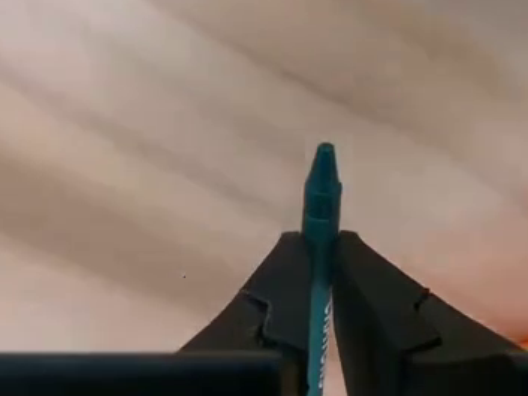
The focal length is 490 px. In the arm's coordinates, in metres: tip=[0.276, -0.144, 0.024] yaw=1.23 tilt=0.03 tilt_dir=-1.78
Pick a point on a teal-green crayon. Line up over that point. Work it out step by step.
Teal-green crayon: pixel (320, 200)
Going straight down, the gripper lands at: (319, 193)
Gap right in the picture ≈ -0.002 m
Gap up in the picture ≈ 0.014 m
Picture right, in the arm's axes = (cos(yaw), sin(yaw)) = (cos(1.23), sin(1.23)) = (0.334, 0.942)
Picture up, in the arm's axes = (-sin(yaw), cos(yaw)) = (-0.942, 0.334)
Move = gap right * picture right + gap up * picture up = -0.002 * (0.334, 0.942) + 0.014 * (-0.942, 0.334) = (-0.014, 0.003) m
Target = tip + move = (0.276, -0.144) + (-0.014, 0.003) = (0.262, -0.141) m
Length of the move = sqrt((-0.014)^2 + 0.003^2) = 0.014 m
Lined up to begin with (within 0.02 m)? 0.014 < 0.02, so yes
